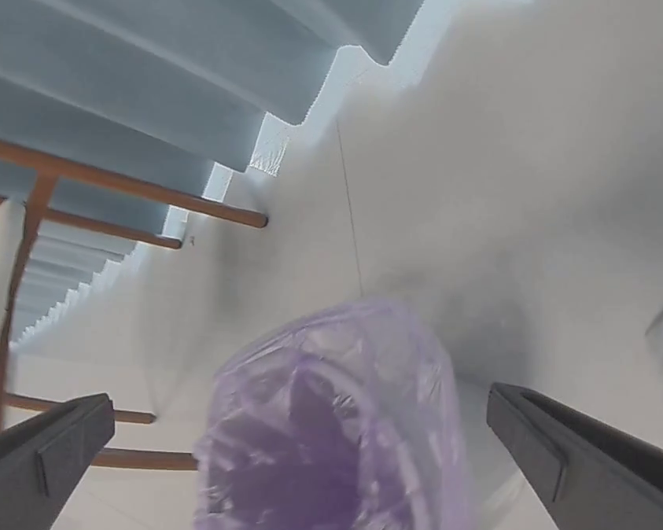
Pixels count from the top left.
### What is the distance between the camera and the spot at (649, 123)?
Depth: 33.3 cm.

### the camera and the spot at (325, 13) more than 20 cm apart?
yes

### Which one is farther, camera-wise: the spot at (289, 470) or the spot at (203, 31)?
the spot at (203, 31)

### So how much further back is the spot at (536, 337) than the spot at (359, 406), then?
Roughly 15.8 cm farther from the camera.

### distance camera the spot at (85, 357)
The depth is 132.6 cm.

